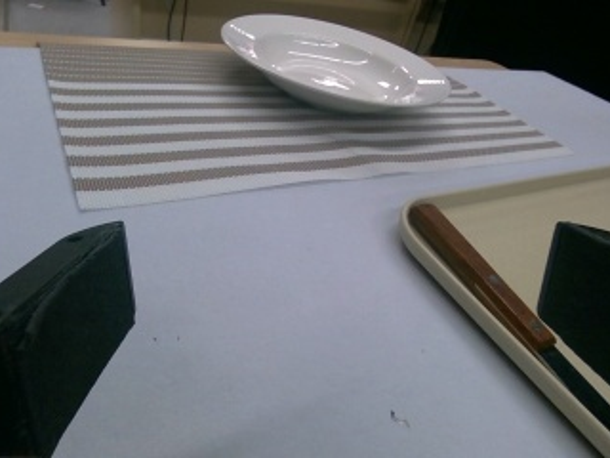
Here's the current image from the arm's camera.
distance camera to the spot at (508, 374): 181 millimeters.
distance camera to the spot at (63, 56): 326 millimeters.
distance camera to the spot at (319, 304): 187 millimeters.
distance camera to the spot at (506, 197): 303 millimeters.
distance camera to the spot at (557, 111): 536 millimeters.
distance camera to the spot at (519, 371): 183 millimeters.
